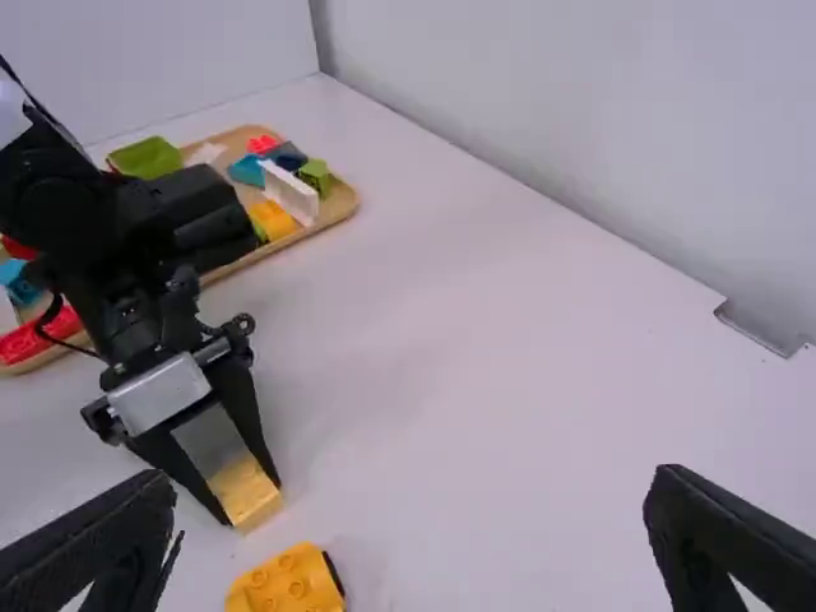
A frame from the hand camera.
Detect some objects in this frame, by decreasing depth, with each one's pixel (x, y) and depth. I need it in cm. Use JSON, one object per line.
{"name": "red toy block", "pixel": [260, 145], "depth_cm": 62.6}
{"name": "blue toy block", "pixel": [286, 156], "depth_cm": 57.9}
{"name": "wooden tray", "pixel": [343, 202], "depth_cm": 56.4}
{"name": "green toy block", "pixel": [314, 172], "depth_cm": 55.5}
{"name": "white toy block", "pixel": [292, 194], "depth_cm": 53.1}
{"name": "blue toy block", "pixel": [22, 292], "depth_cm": 45.6}
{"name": "white toy block", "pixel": [9, 321], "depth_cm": 43.1}
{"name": "red toy block", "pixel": [22, 344], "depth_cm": 41.4}

